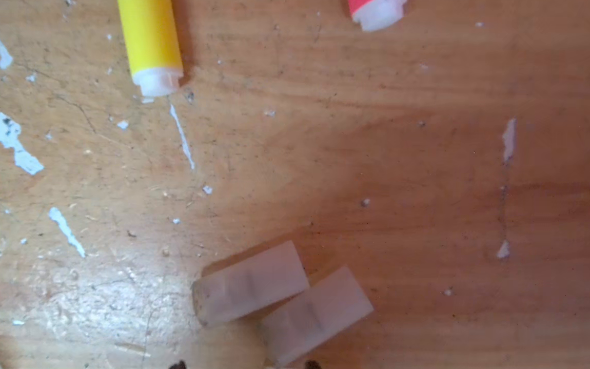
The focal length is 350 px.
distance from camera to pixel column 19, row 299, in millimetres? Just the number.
110

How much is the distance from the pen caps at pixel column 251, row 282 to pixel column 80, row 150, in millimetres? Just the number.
71

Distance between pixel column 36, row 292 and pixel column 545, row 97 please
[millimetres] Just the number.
179

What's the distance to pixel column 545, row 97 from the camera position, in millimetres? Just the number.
119

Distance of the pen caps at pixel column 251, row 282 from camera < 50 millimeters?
No

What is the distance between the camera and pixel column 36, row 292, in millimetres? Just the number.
110

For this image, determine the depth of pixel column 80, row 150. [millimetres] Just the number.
107

